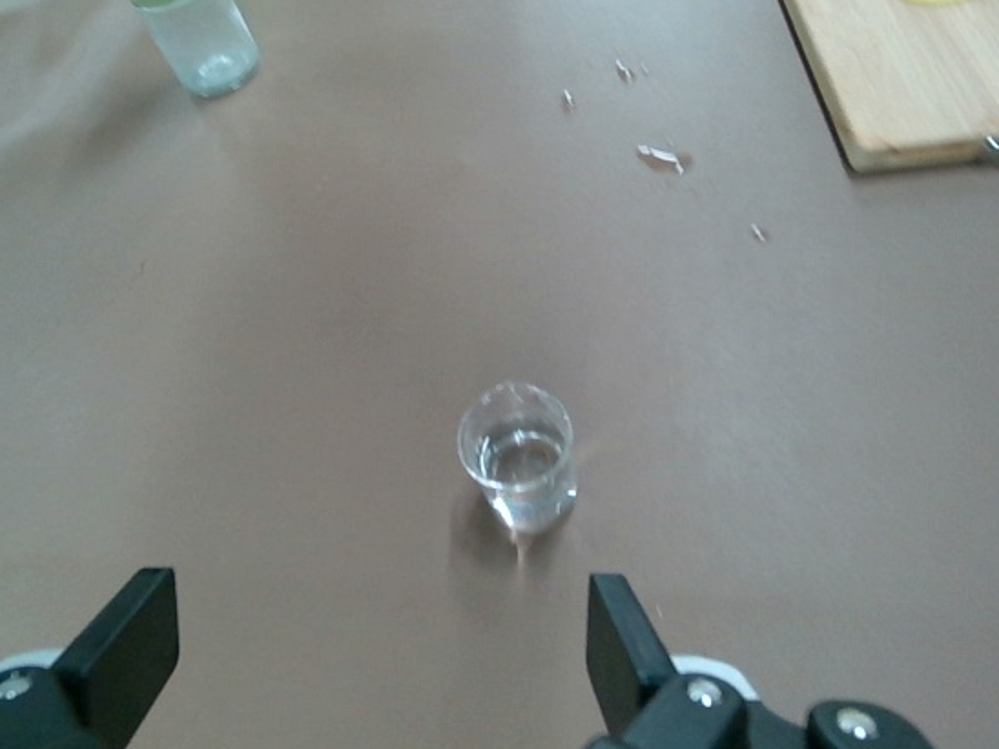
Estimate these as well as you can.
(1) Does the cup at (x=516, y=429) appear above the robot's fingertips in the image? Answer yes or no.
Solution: yes
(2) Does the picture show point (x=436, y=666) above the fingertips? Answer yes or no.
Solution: no
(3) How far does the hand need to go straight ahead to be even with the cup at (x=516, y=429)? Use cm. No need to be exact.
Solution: 19 centimetres
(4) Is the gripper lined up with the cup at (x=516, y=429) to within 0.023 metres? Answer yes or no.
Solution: no
